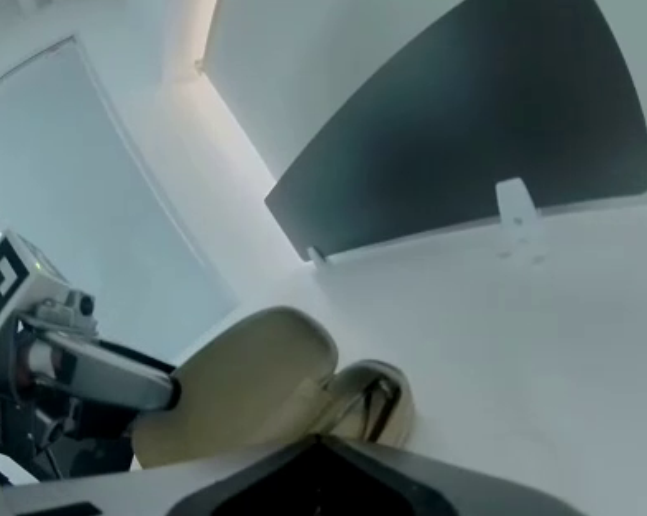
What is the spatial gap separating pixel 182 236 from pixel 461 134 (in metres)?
0.899

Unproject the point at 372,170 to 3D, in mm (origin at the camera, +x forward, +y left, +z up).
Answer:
(407, -79, 145)

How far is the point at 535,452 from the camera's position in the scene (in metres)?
0.072

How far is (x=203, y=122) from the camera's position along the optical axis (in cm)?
90.1

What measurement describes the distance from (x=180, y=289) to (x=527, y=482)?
3.283 feet

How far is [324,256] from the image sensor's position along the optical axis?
0.692 metres

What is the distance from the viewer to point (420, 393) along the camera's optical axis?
0.146 m

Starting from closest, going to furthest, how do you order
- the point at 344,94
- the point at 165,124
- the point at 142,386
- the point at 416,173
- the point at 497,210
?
the point at 142,386 → the point at 497,210 → the point at 416,173 → the point at 344,94 → the point at 165,124

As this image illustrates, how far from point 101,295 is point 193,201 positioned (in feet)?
1.614

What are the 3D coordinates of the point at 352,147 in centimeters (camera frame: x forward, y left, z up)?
(40.7, -4.7, 18.4)

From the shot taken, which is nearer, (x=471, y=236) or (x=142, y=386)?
(x=142, y=386)

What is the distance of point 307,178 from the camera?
0.544 meters

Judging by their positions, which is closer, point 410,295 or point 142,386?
point 142,386

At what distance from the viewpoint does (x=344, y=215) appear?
0.529 m

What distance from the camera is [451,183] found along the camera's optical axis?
31.8cm

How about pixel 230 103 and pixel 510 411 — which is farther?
pixel 230 103

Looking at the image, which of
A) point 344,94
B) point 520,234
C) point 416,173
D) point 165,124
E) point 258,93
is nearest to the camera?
point 520,234

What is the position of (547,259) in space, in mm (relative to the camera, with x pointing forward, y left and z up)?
(183, -201, 8)

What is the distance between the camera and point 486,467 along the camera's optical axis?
80 mm

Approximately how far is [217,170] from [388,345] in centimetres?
93.6

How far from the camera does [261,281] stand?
94.4 centimetres

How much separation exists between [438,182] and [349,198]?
0.189 metres

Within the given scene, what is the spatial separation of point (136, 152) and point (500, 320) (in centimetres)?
115.1
